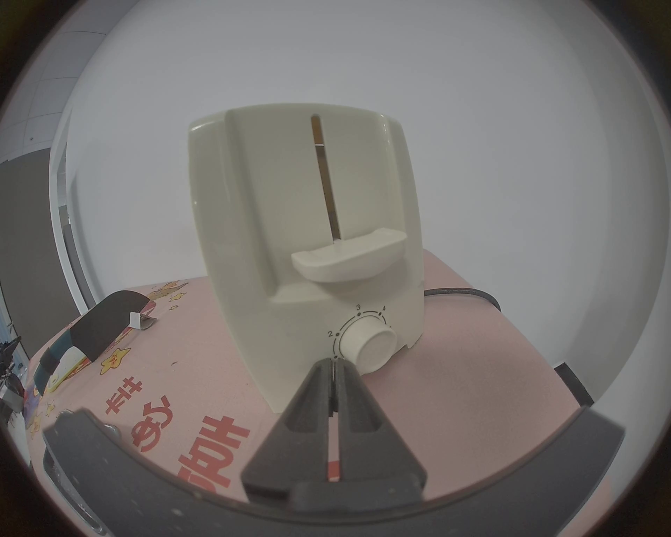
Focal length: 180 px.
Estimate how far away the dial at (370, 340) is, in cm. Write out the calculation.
True size ≈ 2.5 cm
Edge pixels: (351, 362), (385, 324)
Size in the image = √((385 - 351)² + (362 - 324)²) = 51 px
Distance from the camera = focal length × true size / size in the image = 180 × 2.5 / 51 = 8.8 cm
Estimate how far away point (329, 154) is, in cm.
7.5
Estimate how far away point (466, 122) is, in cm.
24.5
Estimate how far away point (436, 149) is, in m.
0.271
